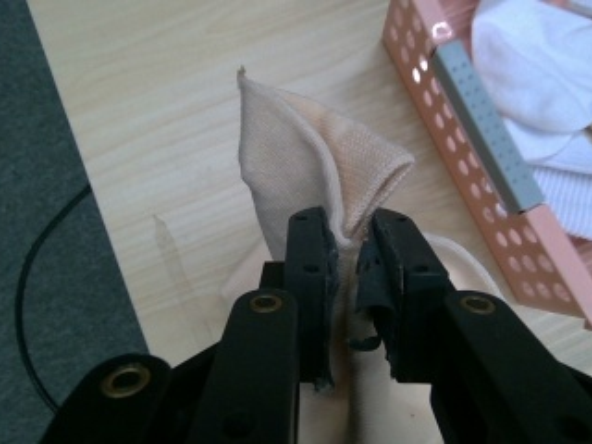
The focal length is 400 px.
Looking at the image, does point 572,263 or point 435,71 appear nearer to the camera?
point 572,263

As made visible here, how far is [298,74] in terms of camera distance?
260 mm

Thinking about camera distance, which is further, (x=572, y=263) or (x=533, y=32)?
(x=533, y=32)

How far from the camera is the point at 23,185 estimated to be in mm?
923

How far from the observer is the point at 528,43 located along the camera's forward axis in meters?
0.24

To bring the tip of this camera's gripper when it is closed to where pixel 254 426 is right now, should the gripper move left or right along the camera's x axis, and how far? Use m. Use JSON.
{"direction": "left", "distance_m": 0.019}

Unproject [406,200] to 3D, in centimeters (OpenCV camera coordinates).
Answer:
(6.8, -1.3, 24.6)

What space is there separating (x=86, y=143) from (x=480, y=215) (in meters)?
0.25

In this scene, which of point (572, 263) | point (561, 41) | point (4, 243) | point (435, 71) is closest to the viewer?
point (572, 263)

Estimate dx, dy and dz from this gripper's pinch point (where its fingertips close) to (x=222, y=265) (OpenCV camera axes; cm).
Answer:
(-5.8, 1.9, 13.1)

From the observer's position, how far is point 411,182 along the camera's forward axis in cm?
24.8

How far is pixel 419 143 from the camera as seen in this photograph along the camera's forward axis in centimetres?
25.1

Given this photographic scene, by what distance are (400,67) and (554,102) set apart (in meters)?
0.09

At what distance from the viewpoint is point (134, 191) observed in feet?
0.83

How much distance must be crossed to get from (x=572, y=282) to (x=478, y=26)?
169 millimetres

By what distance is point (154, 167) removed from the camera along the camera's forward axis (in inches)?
10.00

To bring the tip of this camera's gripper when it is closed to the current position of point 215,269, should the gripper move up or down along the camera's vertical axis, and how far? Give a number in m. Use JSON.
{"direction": "down", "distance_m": 0.021}

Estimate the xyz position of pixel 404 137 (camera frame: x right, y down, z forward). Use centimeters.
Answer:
(6.9, -5.3, 25.2)

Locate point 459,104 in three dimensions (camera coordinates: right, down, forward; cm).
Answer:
(7.1, -5.1, 17.1)

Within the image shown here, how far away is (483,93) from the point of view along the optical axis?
6.52 inches

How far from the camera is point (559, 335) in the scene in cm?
23.2

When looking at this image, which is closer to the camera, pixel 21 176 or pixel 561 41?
pixel 561 41

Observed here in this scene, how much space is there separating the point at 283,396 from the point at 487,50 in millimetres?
252

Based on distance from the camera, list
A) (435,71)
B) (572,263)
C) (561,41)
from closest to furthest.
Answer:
(572,263) < (435,71) < (561,41)

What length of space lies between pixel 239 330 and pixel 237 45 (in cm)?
24.1

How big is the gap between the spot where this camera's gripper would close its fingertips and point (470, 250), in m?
0.16
